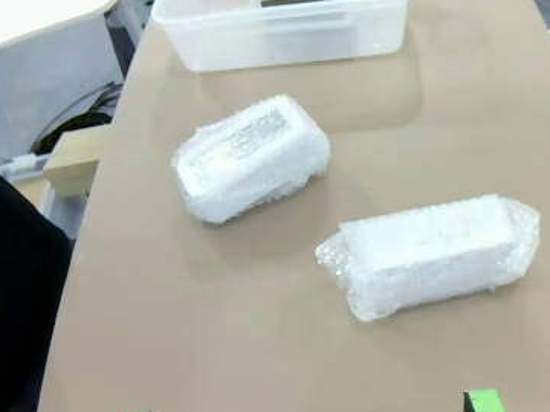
Looking at the white block at 399,260, how wide is it? (in m) A rough figure will do. Return JSON. -> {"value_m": 0.08}
Need the white block at 399,260's length. (in m) A rough figure will do. Return JSON. -> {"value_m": 0.17}
How far is the white block at 399,260 from where the picture was taken? (in m) A rough figure will do. Return JSON. -> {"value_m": 0.43}
